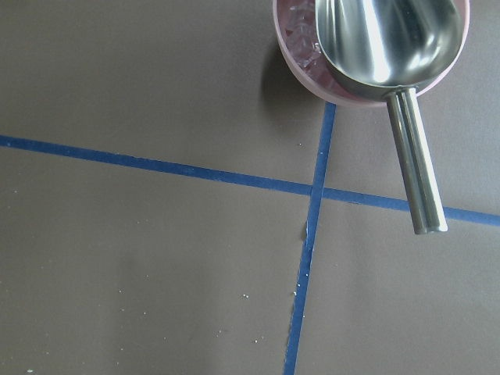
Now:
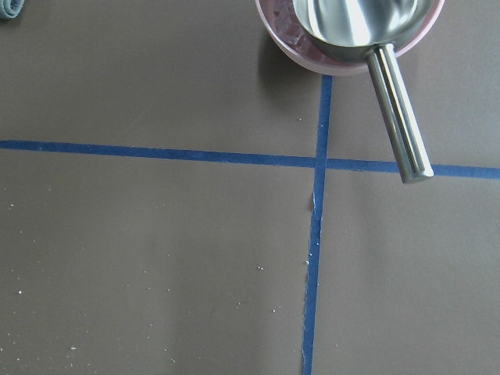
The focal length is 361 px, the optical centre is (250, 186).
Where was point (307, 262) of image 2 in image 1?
[294, 293]
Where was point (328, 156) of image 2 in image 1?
[325, 185]
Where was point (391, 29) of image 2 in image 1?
[410, 69]
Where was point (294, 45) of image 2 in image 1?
[304, 68]
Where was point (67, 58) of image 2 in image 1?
[49, 47]
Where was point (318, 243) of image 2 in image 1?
[307, 274]
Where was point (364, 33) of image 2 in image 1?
[383, 70]
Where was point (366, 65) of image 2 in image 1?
[383, 104]
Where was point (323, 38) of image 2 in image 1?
[344, 71]
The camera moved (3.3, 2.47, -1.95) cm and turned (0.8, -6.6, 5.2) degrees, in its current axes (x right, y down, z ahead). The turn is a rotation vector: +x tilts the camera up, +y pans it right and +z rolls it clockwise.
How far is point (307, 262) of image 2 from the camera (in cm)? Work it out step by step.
Match in image 1: (294, 293)
Lens distortion: small
Corrected for the turn = (294, 293) rotated by (-0.8, 6.6, -5.2) degrees = (347, 295)
Disparity in x = 347 - 307 = 40 px
Pixels from centre = 347 - 250 = 97 px
Depth = (focal length · move right - pixels from centre · move ahead) / disparity = (361 · 3.3 - 97 · (-1.95)) / 40 = (1191.3 - (-189.15)) / 40 = 1380.45 / 40 = 34.5 cm
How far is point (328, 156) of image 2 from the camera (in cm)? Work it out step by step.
Match in image 1: (325, 185)
Lens distortion: small
Corrected for the turn = (325, 185) rotated by (-0.8, 6.6, -5.2) degrees = (369, 181)
Disparity in x = 369 - 328 = 41 px
Pixels from centre = 369 - 250 = 119 px
Depth = (focal length · move right - pixels from centre · move ahead) / disparity = (361 · 3.3 - 119 · (-1.95)) / 41 = (1191.3 - (-232.05)) / 41 = 1423.35 / 41 = 34.7 cm
